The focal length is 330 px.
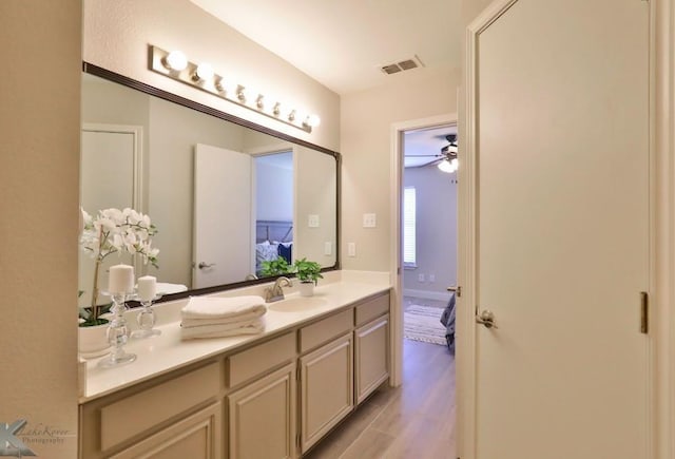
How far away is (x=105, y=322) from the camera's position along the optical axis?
117 centimetres

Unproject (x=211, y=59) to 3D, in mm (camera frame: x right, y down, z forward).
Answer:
(-716, -965, 1854)

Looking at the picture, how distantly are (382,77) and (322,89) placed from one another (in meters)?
0.51

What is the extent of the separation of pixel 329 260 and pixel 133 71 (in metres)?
1.88

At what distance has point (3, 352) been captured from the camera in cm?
45

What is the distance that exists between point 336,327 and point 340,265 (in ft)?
3.16

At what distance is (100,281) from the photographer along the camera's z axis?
1406 mm

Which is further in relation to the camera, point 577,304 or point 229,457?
point 229,457

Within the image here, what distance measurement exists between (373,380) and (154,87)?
2.33 meters

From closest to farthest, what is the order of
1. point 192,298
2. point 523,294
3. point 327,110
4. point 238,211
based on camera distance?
point 523,294 → point 192,298 → point 238,211 → point 327,110

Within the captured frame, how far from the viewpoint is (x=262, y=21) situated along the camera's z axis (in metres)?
1.93

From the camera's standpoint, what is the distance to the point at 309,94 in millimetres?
2607

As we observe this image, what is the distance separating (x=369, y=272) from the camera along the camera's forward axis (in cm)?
281

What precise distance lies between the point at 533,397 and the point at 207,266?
5.29 feet

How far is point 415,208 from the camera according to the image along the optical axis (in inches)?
248

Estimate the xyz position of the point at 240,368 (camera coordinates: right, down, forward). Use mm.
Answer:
(-407, 587, 1375)

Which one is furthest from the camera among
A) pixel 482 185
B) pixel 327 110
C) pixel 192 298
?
pixel 327 110

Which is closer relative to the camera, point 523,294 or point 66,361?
point 66,361

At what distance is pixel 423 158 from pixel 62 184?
5.51 metres

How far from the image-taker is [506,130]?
122cm

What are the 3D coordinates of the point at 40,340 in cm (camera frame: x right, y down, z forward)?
(-44, 17, 49)

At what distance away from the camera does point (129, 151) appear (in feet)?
4.93

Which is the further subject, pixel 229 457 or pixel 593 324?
pixel 229 457
